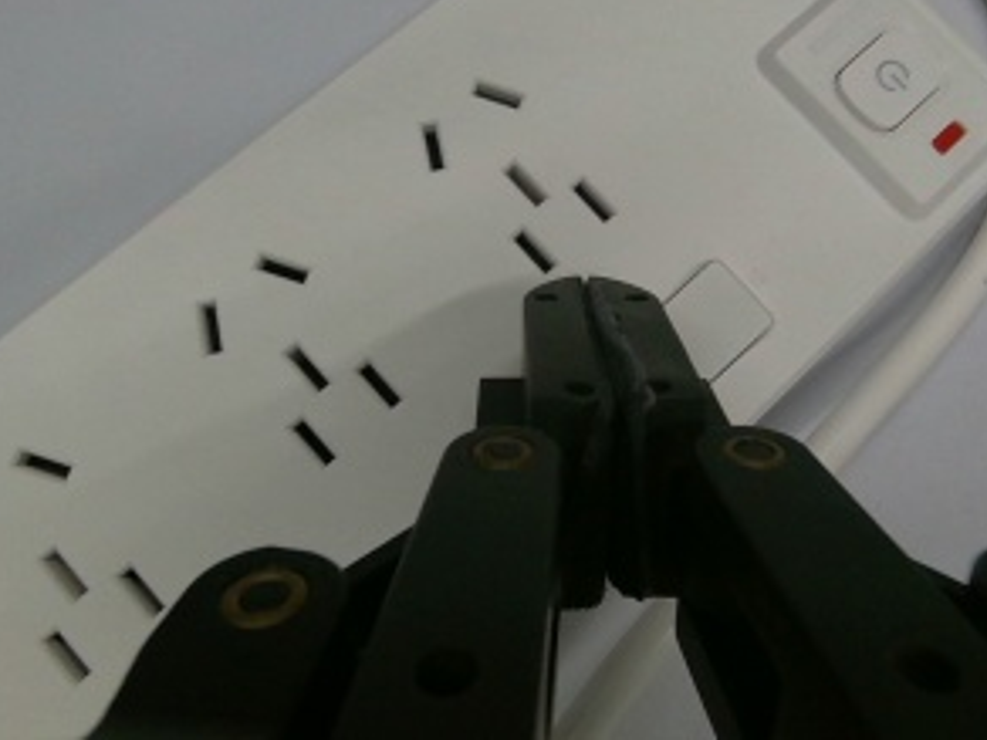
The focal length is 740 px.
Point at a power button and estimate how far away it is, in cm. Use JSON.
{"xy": [890, 79], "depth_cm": 12.1}
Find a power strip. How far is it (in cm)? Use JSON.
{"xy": [681, 109], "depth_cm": 12.1}
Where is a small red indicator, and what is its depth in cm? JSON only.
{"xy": [954, 133], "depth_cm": 12.1}
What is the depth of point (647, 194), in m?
0.118
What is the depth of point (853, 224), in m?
0.119
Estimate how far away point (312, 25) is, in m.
0.146
